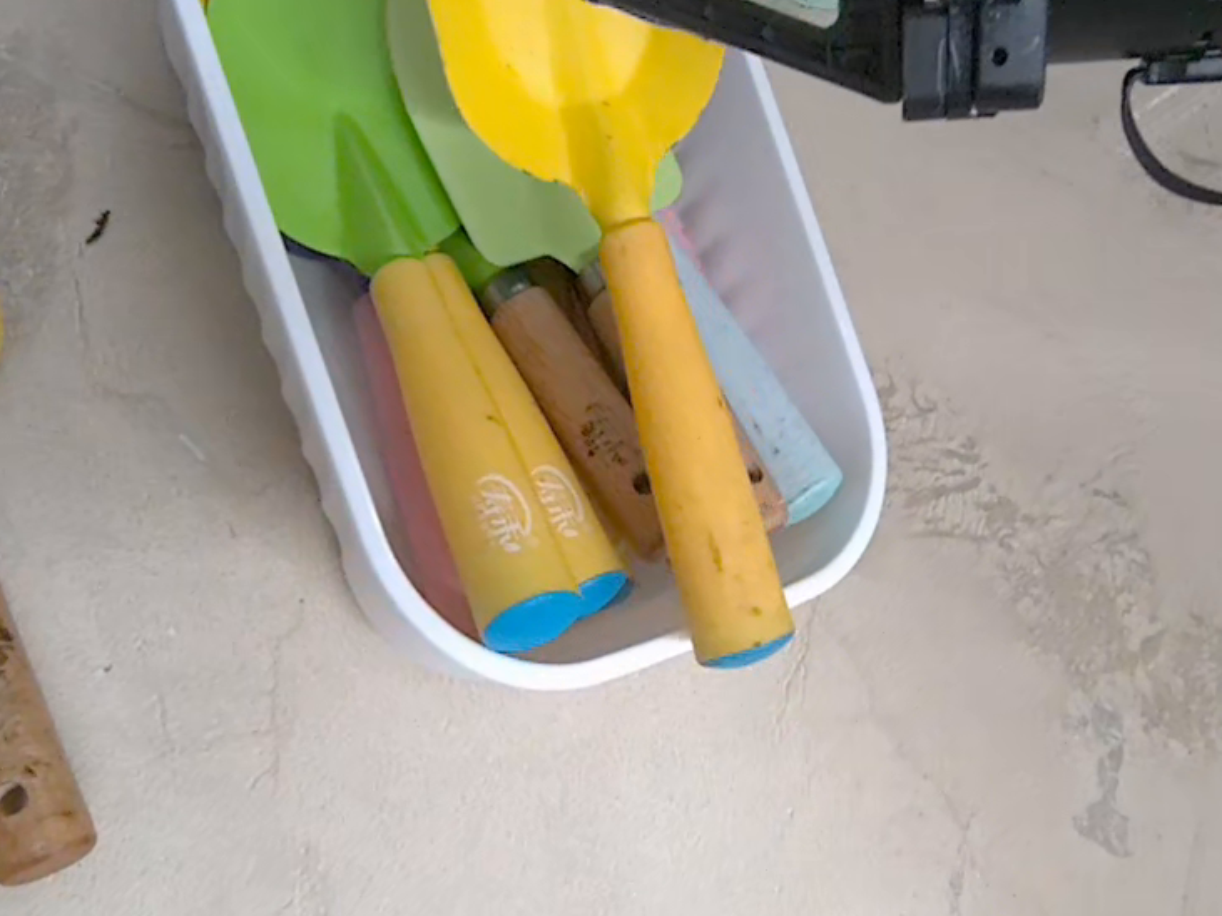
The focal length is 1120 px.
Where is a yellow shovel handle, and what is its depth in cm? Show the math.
Position in the image: (689, 437)
Edges: (629, 223), (750, 661)
Size in the image = sqrt((750 - 629)^2 + (661 - 223)^2) = 454 px
True size ≈ 10.1 cm
Depth = focal length * true size / size in the image = 1120 * 10.1 / 454 = 24.9 cm
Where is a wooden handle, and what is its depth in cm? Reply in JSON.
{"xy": [20, 793], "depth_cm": 24.5}
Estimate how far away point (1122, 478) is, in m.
0.497
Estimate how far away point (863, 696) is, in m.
0.403
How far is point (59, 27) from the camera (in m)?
0.305
